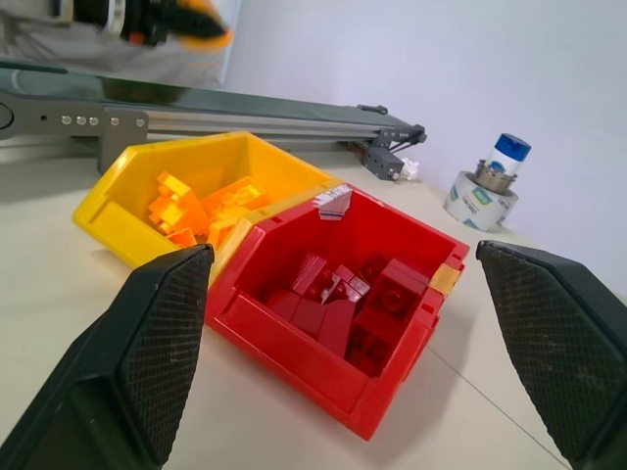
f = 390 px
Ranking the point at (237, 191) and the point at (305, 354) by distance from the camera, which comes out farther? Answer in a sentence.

Between the point at (237, 191) and the point at (305, 354), the one lying at greater depth is the point at (237, 191).

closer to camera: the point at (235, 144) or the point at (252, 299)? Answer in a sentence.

Checking the point at (235, 144) against the point at (252, 299), the one with less depth is the point at (252, 299).

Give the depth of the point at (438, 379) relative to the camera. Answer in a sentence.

The z-distance from the camera to the point at (438, 379) is 11.2 inches.

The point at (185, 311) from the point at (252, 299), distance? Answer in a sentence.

The vector from the point at (185, 311) to the point at (252, 299) has a length of 5.5 inches.

